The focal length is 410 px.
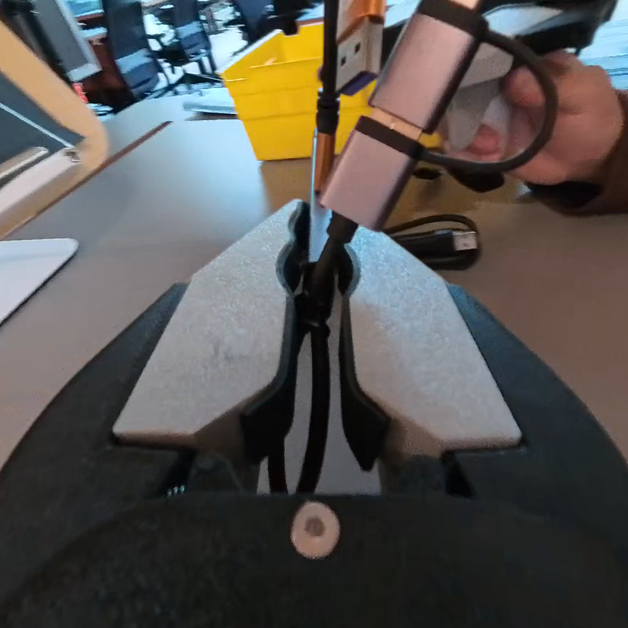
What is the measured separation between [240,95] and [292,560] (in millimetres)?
418

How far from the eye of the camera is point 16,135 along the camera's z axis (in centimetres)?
28.7

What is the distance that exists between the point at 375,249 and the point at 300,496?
0.212 ft

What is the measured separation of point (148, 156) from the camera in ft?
1.739

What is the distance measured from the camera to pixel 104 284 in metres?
0.331

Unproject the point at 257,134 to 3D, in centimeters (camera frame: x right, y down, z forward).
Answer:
(-6.1, -19.5, 41.3)

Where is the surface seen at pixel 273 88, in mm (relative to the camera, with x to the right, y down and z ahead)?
(-39, -222, 369)

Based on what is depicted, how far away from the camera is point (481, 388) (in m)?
0.075

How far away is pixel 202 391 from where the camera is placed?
7.4 cm

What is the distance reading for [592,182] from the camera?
263mm

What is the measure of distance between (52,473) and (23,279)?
1.170 feet

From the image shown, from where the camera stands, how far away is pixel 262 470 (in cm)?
19.9

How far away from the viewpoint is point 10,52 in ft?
0.998

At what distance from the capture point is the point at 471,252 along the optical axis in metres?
0.254

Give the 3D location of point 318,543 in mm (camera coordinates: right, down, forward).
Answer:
(1, 29, 59)
